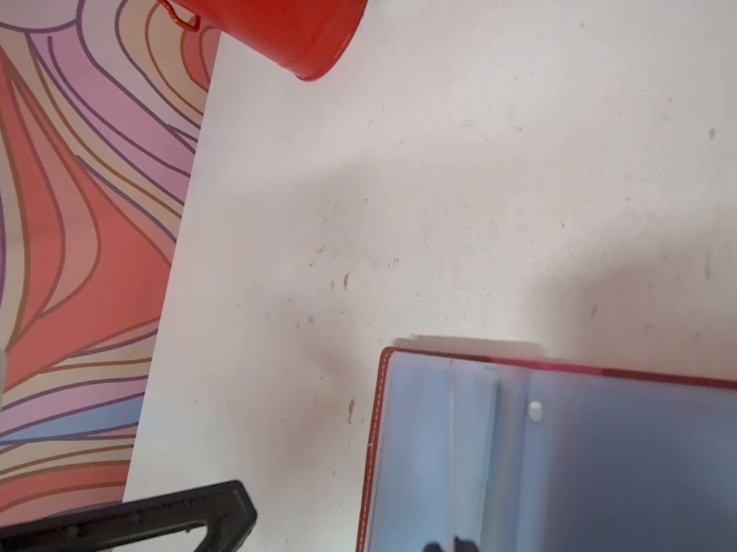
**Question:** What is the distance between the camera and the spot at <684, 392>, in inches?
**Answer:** About 4.2 in.

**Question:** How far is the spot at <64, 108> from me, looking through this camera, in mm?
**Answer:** About 505 mm.

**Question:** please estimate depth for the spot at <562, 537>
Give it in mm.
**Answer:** About 124 mm.

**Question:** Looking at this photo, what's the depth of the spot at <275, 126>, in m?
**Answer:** About 0.372 m.

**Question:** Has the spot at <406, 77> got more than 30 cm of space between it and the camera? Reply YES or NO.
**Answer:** NO.

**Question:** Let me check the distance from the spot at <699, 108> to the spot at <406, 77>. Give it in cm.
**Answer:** About 15.3 cm.

